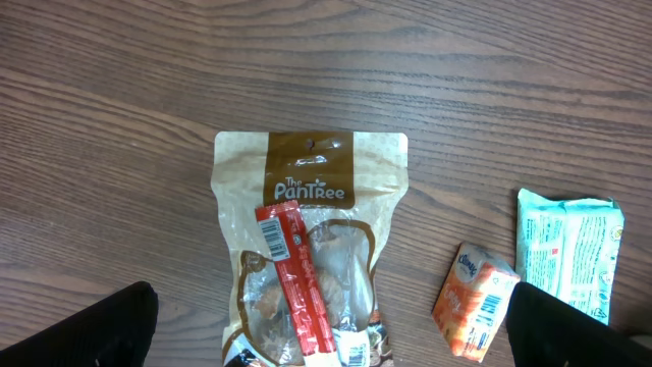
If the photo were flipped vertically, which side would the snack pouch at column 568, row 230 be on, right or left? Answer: right
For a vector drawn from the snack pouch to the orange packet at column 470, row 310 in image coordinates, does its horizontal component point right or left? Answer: left
